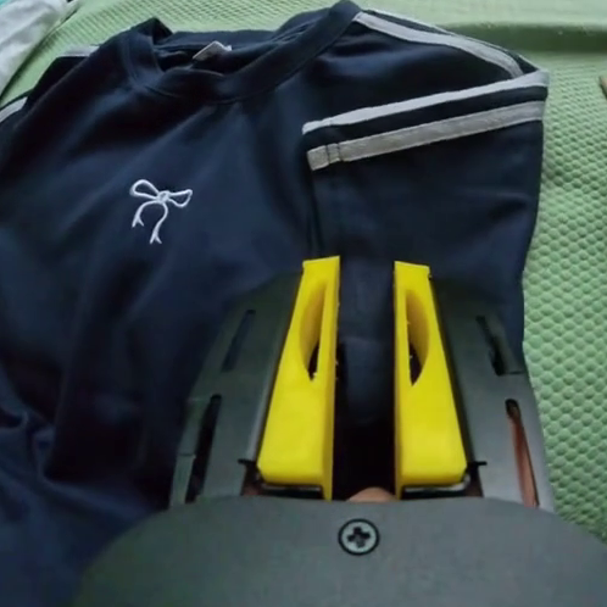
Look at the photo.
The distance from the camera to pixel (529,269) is 5.7 inches.
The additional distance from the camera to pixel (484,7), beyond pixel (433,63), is 1.6 inches.
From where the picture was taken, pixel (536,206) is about 5.6 inches away.
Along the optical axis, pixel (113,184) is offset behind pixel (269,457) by 4.9 inches.
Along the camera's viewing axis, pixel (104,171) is 7.9 inches out.
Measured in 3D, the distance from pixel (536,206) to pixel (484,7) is 8.9 inches.
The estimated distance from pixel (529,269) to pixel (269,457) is 6.0 inches.
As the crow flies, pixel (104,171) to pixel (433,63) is 8.7 inches.
